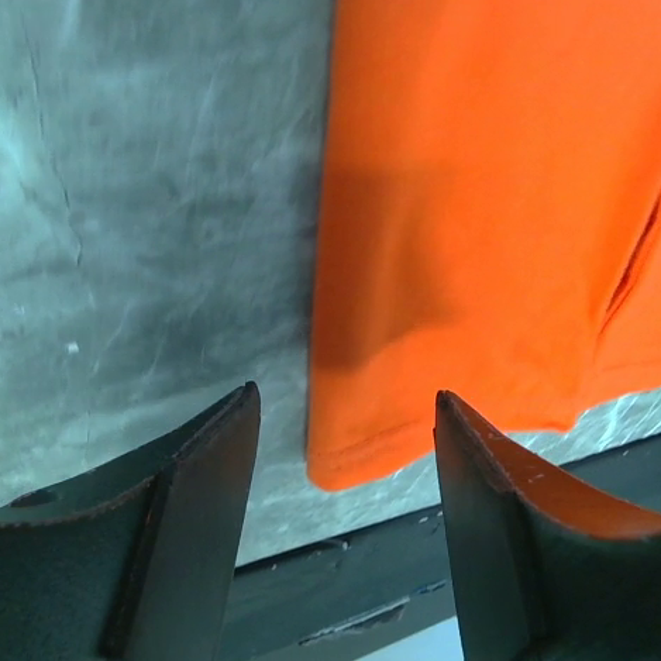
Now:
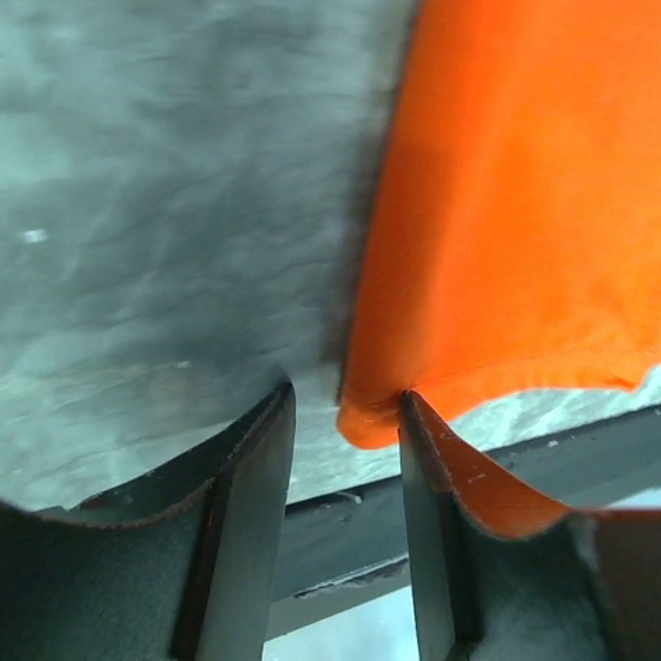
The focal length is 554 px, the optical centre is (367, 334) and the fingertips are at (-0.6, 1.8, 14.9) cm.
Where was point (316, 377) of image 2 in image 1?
[288, 437]
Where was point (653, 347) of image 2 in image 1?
[578, 393]
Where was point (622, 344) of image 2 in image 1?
[549, 391]
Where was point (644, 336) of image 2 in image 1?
[568, 383]
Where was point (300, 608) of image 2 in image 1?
[305, 655]
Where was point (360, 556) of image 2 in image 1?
[355, 602]
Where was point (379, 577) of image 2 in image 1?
[377, 622]
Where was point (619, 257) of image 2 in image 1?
[531, 316]
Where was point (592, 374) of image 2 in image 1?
[527, 418]
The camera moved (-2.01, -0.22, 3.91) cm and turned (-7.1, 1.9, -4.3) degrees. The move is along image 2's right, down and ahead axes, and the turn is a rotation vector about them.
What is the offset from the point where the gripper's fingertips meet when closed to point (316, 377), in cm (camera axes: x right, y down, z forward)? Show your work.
Same point in image 1: (288, 437)
Lens distortion: small
With the camera's turn undone = (288, 437) rotated by (7.1, -1.9, 4.3) degrees = (266, 361)
Parallax in x = 266 - 316 = -50 px
Pixels from centre = 266 - 367 = -101 px
Depth = (focal length · move right - pixels from centre · move ahead) / parallax = (554 · (-2.01) - (-101) · 3.91) / (-50) = (-1113.54 - (-394.91)) / (-50) = -718.63 / (-50) = 14.4 cm
Right of the camera = (x - centre x) · depth / focal length = (316 - 367) · 14.4 / 554 = -1.3 cm
Down from the camera = (y - centre y) · depth / focal length = (377 - 334) · 14.4 / 554 = 1.1 cm
From the fingertips = (right, down, depth) - fingertips = (-1.3, 1.1, 14.4) - (-0.6, 1.8, 14.9) = (-0.7, -0.7, -0.5) cm
Between the fingers? yes
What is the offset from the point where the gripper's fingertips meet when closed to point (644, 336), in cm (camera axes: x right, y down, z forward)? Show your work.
Same point in image 1: (568, 383)
Lens distortion: small
With the camera's turn undone = (568, 383) rotated by (7.1, -1.9, 4.3) degrees = (545, 328)
Parallax in x = 545 - 644 = -99 px
Pixels from centre = 545 - 367 = 178 px
Depth = (focal length · move right - pixels from centre · move ahead) / parallax = (554 · (-2.01) - 178 · 3.91) / (-99) = (-1113.54 - 695.98) / (-99) = -1809.52 / (-99) = 18.3 cm
Right of the camera ≈ 9.3 cm
Down from the camera ≈ 0.0 cm
From the fingertips = (right, down, depth) - fingertips = (9.3, 0.0, 18.3) - (-0.6, 1.8, 14.9) = (9.9, -1.8, 3.4) cm
Between the fingers? no
